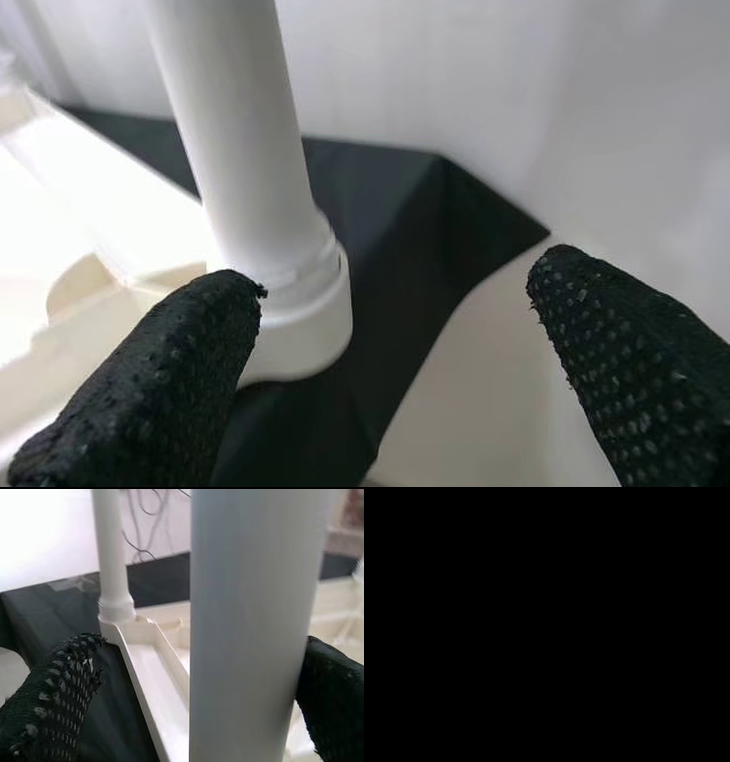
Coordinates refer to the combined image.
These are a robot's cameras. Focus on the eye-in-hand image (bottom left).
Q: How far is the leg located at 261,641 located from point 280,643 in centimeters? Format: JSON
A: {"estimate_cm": 0.4}
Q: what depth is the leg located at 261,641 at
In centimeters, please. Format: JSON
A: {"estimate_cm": 6.9}
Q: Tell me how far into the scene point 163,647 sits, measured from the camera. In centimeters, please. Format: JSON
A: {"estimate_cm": 36.8}
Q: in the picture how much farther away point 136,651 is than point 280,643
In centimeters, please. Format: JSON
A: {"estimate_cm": 31.1}
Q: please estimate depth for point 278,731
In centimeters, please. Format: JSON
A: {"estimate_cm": 8.2}
